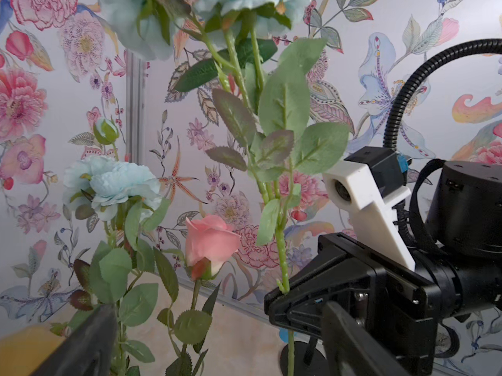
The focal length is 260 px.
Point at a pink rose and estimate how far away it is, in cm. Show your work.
Pixel: (214, 241)
Endpoints: (186, 245), (238, 245)
Apparent span = 238 − 186 = 52 px
True span ≈ 5.2 cm
Distance = focal length × true span / apparent span = 260 × 5.2 / 52 = 26.0 cm
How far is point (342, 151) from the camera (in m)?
0.159
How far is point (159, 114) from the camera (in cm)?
75.7
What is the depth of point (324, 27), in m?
0.560
